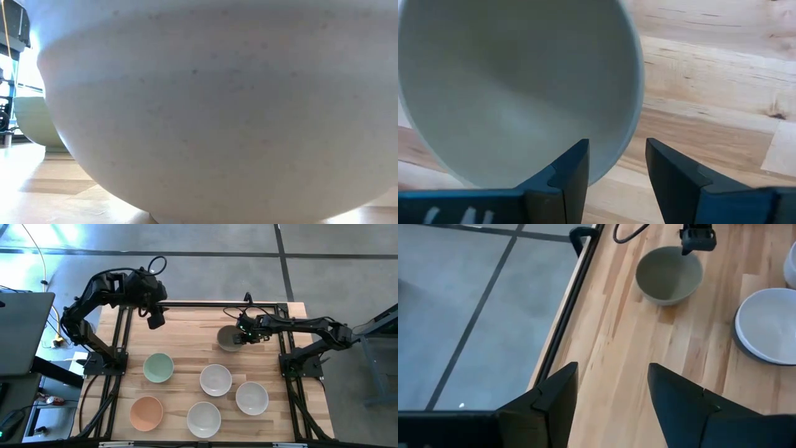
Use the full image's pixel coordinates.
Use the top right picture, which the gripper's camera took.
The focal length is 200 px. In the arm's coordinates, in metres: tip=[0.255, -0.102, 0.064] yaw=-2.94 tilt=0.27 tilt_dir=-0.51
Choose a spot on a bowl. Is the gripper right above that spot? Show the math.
Bowl: at (516, 87)
Where the gripper would land: (630, 118)
Error right in the picture ≈ -0.098 m
Error up in the picture ≈ 0.027 m
Picture right, in the arm's axes = (cos(yaw), sin(yaw)) = (cos(-2.94), sin(-2.94)) = (-0.980, -0.200)
Picture up, in the arm's axes = (-sin(yaw), cos(yaw)) = (0.200, -0.980)
Move = error right × picture right + error up × picture up = -0.098 × (-0.980, -0.200) + 0.027 × (0.200, -0.980) = (0.101, -0.007) m
New position = tip + move = (0.255, -0.102) + (0.101, -0.007) = (0.356, -0.109) m
Distance to move = √(0.101² + (-0.007)²) = 0.101 m
Lined up (within 0.02 m)? 0.101 ≥ 0.02, so no
